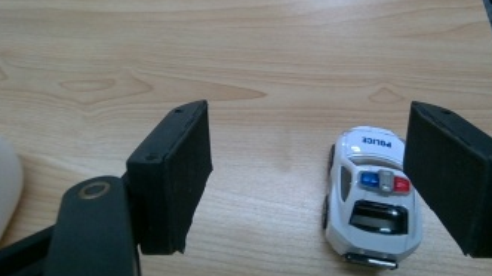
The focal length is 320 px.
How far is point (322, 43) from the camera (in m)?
0.219
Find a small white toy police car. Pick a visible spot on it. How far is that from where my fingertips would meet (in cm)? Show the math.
Where the fingertips would meet: pixel (305, 123), depth ~ 11.2 cm
Small white toy police car: pixel (371, 215), depth ~ 13.5 cm
Ahead = object depth - fingertip depth = 13.5 - 11.2 = 2.3 cm
Right of the fingertips ~ 3.0 cm
Down from the fingertips ~ 4.0 cm
Straight-line distance = sqrt(ahead**2 + right**2 + down**2) = sqrt(2.3**2 + 3.0**2 + 4.0**2) = 5.5 cm
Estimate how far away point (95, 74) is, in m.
0.209
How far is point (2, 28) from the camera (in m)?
0.231
